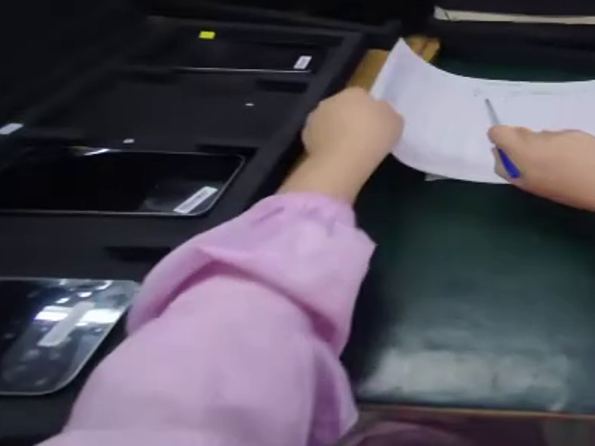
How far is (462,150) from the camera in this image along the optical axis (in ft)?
1.468

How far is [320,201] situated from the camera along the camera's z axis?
33.8cm

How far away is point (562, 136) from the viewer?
0.330 m

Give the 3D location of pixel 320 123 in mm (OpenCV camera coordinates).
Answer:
(8, -94, 395)

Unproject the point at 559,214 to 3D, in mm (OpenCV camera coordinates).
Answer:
(208, 7, 399)

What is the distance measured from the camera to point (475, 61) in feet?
1.895

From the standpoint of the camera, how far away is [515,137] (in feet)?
1.114

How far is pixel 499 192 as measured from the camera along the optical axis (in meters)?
0.430

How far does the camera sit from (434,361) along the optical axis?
36.1 centimetres

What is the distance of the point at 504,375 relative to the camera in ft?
1.110

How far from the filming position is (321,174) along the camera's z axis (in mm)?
359
